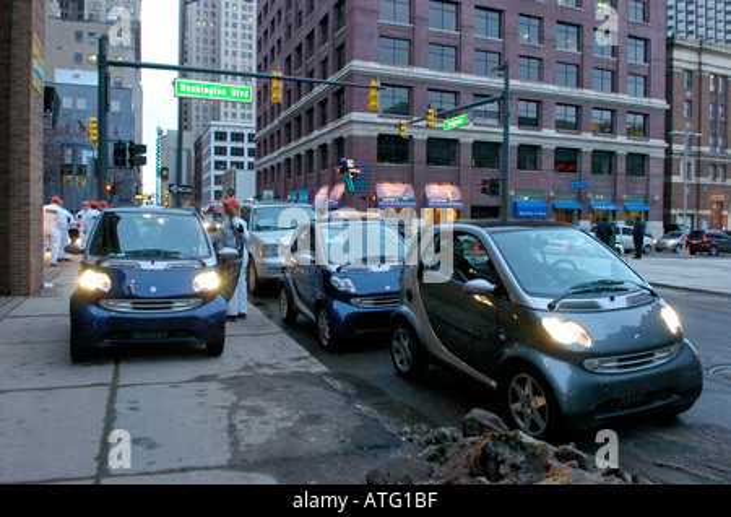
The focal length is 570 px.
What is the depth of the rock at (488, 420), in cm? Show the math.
Opposite edges: (461, 430), (506, 424)
Physical size ≈ 32.1 cm
Size in the image = sqrt((506 - 461)^2 + (430 - 424)^2) = 45 px
Distance = focal length * physical size / size in the image = 570 * 32.1 / 45 = 406.6 cm
